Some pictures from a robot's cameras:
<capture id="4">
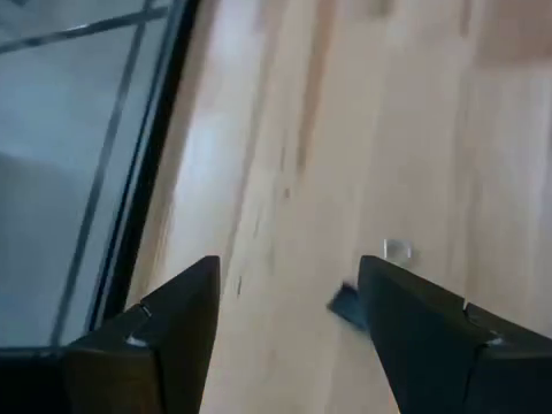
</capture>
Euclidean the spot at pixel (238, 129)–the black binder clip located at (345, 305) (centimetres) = 15.5
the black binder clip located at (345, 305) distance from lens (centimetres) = 22.3
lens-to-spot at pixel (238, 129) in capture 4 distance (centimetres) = 29.1
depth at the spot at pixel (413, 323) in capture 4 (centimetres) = 7.8
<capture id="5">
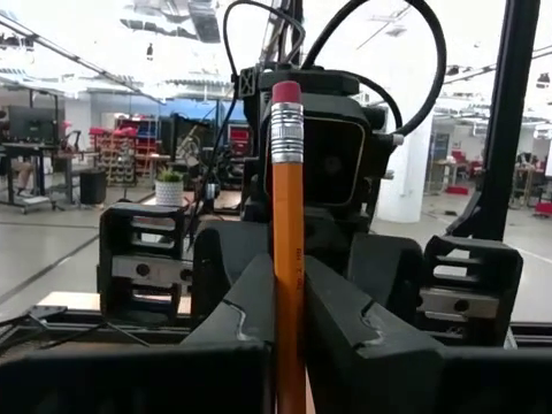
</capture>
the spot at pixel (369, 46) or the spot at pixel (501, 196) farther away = spot at pixel (369, 46)
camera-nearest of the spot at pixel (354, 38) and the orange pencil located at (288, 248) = orange pencil located at (288, 248)
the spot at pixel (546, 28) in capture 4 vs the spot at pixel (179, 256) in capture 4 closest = spot at pixel (546, 28) in capture 4
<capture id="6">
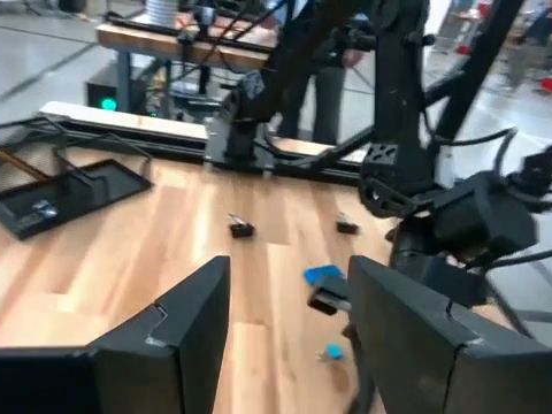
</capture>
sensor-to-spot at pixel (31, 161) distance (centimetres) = 49.8
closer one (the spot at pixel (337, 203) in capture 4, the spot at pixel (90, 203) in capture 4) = spot at pixel (337, 203) in capture 4
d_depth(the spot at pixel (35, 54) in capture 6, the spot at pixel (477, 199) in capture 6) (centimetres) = 313.5
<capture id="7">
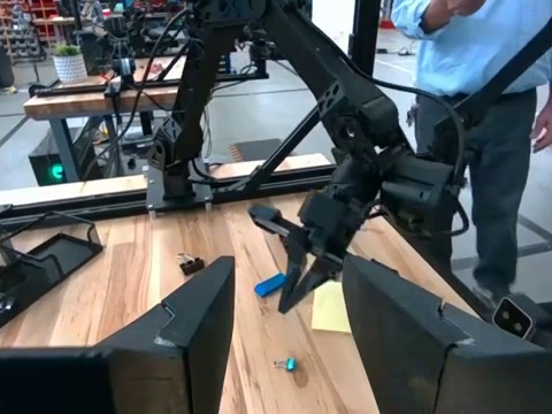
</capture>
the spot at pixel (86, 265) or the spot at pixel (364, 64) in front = spot at pixel (86, 265)
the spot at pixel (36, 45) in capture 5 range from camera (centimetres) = 471.7
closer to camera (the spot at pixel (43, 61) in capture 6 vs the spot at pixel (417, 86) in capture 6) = spot at pixel (417, 86) in capture 6
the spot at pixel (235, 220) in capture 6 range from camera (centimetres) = 54.8
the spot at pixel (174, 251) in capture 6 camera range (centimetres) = 47.3
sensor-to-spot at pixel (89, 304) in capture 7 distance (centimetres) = 50.4
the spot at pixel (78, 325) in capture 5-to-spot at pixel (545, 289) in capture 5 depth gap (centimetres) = 259.9
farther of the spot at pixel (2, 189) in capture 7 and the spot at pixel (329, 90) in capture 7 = spot at pixel (2, 189) in capture 7
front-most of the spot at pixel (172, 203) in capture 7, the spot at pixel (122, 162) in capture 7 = spot at pixel (172, 203) in capture 7
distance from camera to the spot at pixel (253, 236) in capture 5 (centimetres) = 17.0
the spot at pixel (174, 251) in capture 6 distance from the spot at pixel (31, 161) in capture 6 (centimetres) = 24.0
